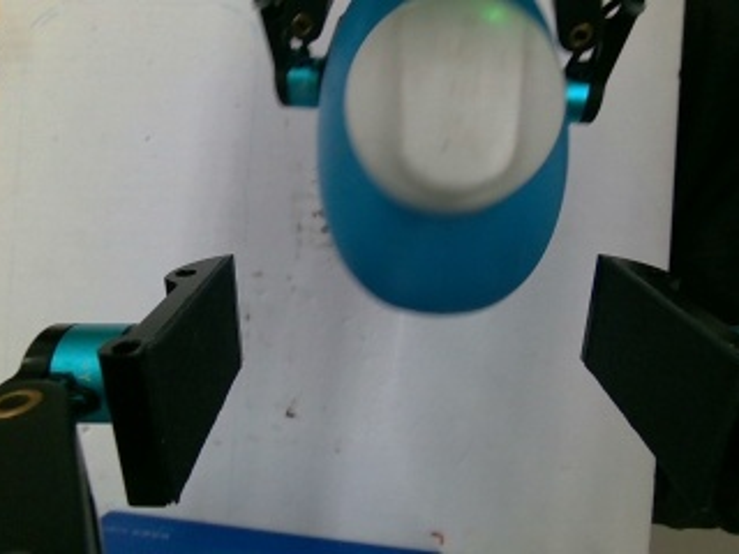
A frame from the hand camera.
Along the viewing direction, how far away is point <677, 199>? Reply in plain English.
The depth of point <677, 199> is 360 mm.
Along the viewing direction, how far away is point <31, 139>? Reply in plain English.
The depth of point <31, 139> is 376 mm.
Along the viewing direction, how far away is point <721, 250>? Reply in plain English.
The depth of point <721, 250> is 353 mm.
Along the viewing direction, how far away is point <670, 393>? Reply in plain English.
The depth of point <670, 393> is 80 mm.
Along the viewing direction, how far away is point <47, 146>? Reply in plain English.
The depth of point <47, 146> is 375 mm.
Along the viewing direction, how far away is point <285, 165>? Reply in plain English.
The depth of point <285, 165> is 364 mm.
